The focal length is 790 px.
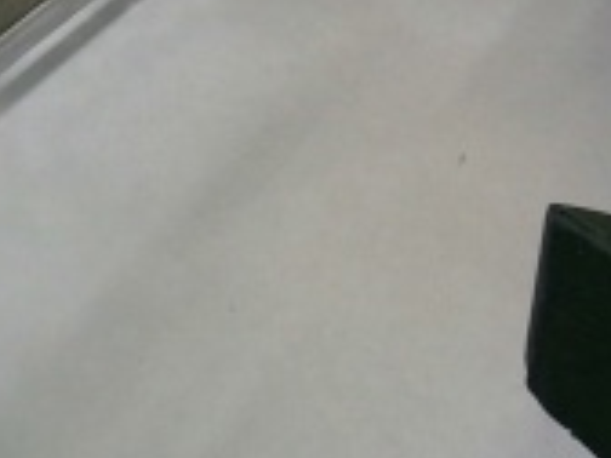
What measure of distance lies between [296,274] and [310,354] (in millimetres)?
25

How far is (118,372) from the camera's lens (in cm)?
20.6

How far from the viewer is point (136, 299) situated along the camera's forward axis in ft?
0.71

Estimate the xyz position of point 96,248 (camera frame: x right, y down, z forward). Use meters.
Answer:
(-0.061, 0.006, 0.223)

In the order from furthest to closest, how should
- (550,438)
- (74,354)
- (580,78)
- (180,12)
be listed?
1. (580,78)
2. (180,12)
3. (550,438)
4. (74,354)

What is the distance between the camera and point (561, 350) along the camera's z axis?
9.9cm

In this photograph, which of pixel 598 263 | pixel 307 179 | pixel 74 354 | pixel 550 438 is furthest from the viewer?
pixel 307 179

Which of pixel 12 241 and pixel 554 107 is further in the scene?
pixel 554 107

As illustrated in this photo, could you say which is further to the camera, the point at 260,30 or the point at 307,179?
the point at 260,30

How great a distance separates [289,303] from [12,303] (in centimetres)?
7.8

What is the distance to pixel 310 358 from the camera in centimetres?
22.2

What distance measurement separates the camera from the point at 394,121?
27.4cm

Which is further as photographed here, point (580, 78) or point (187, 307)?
point (580, 78)

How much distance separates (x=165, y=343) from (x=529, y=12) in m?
0.20

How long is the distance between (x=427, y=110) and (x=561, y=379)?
0.19 m

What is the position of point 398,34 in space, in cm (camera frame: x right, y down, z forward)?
(3.3, -7.2, 29.7)

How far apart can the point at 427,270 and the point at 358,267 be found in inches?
0.84

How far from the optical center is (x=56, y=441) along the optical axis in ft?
0.63

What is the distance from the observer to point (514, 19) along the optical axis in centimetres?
31.4

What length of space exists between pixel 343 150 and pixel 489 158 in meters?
0.05

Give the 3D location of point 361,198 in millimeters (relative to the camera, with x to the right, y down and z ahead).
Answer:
(17, -10, 254)

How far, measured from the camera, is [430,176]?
26.5 centimetres

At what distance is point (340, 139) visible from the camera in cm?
26.4
